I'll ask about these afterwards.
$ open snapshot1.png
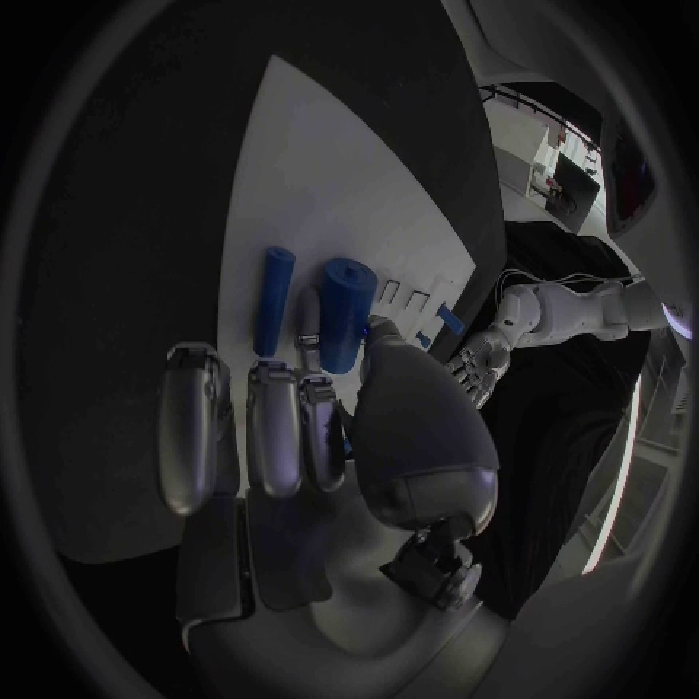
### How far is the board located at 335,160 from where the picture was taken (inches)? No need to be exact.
approx. 3 inches

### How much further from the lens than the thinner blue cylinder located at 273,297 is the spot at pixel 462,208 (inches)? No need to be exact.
approx. 3 inches

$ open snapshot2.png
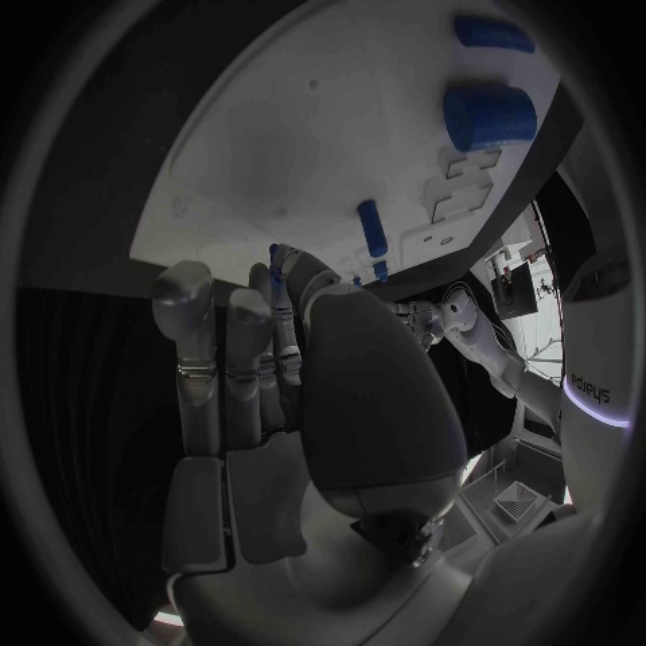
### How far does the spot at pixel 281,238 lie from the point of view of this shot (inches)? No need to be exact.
approx. 6 inches

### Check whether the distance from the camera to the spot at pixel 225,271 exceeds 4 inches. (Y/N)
Y

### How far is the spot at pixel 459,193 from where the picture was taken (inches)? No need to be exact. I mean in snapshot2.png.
approx. 5 inches

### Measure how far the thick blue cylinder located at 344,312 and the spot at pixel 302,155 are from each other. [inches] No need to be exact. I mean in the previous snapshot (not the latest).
approx. 3 inches

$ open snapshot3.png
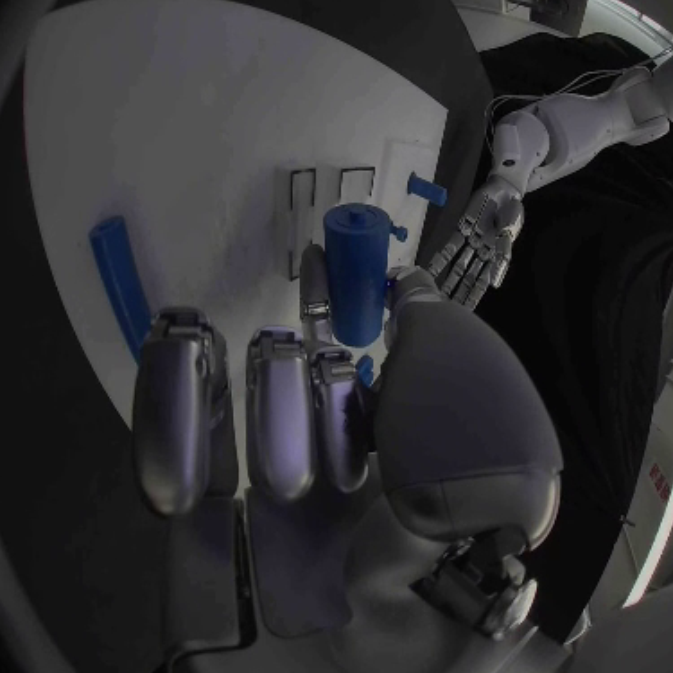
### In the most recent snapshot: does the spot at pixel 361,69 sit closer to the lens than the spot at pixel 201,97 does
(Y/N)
N

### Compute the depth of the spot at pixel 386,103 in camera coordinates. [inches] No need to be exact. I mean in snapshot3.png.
approx. 6 inches

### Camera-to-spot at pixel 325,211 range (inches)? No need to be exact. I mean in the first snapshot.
approx. 4 inches

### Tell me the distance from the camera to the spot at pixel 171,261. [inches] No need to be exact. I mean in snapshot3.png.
approx. 4 inches

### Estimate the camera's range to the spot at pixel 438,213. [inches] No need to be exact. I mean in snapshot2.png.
approx. 6 inches

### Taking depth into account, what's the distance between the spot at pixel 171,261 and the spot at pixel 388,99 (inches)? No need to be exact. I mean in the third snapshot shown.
approx. 7 inches

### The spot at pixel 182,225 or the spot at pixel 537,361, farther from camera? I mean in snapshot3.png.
the spot at pixel 537,361

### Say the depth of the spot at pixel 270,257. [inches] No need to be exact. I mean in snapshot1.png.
approx. 3 inches

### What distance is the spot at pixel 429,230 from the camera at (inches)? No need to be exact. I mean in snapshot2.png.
approx. 8 inches

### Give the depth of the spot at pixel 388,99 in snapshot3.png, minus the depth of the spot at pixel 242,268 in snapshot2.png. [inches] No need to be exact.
-2 inches

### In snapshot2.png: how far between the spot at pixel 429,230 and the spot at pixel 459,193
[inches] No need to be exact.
approx. 3 inches

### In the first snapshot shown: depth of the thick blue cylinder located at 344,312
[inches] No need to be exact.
approx. 4 inches

